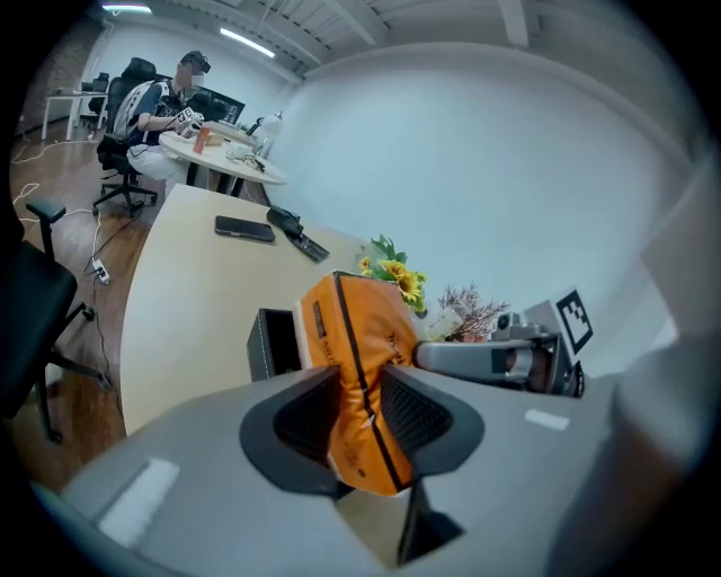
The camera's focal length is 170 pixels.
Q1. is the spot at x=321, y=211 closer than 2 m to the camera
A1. yes

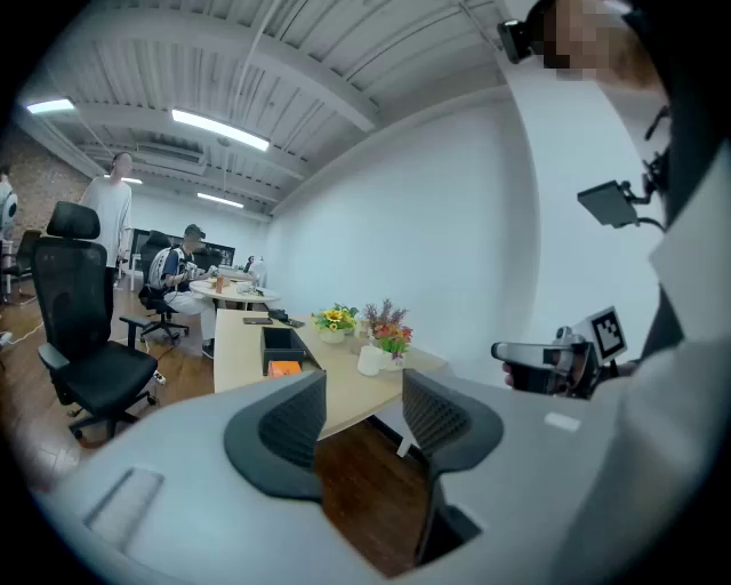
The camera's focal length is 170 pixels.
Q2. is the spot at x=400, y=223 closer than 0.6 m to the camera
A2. no

